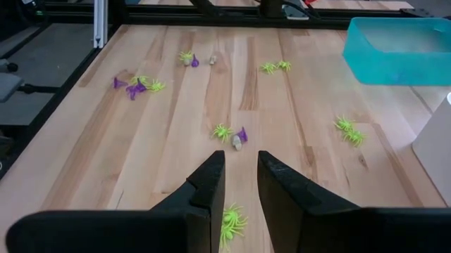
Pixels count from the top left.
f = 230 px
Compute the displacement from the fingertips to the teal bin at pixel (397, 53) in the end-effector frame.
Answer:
Right 0.255 m; up 0.036 m; forward 0.271 m
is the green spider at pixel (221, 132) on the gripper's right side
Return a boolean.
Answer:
False
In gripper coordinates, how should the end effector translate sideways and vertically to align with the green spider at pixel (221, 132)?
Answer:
Left 0.015 m; down 0.067 m
